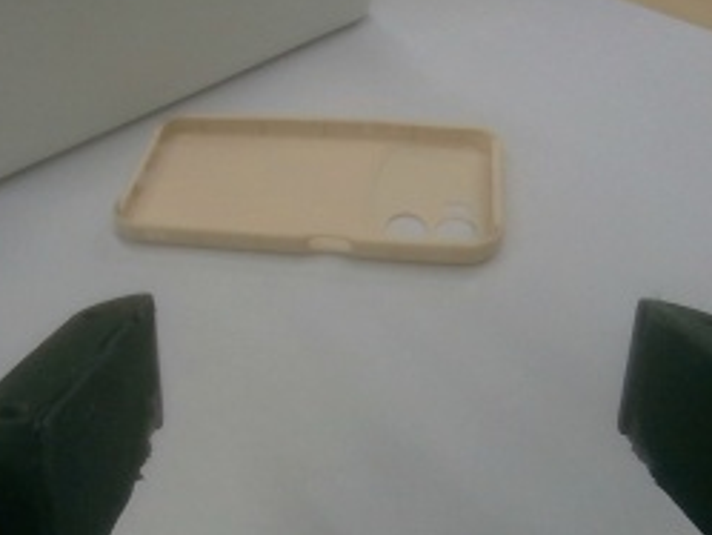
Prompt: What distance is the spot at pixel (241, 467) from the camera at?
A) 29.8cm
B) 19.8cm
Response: B

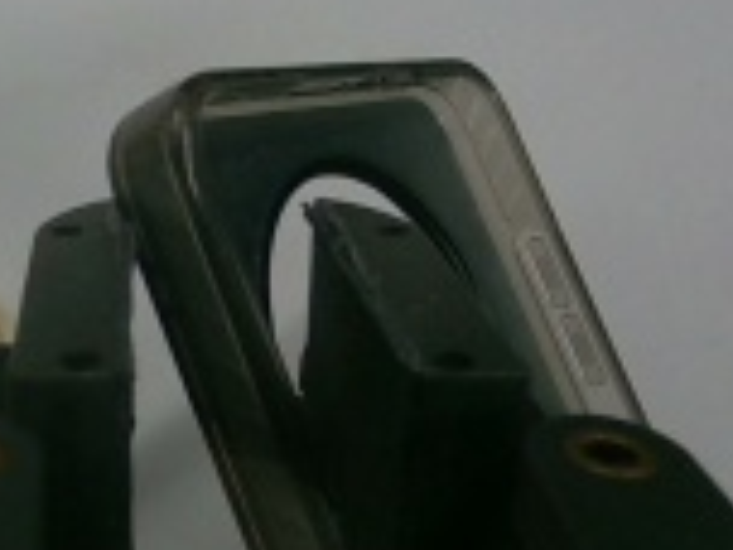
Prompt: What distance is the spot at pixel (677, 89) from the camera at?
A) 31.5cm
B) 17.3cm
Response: A

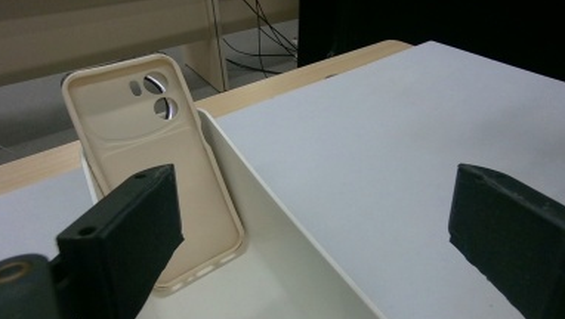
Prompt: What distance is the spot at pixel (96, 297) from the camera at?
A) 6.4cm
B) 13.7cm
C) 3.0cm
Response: A

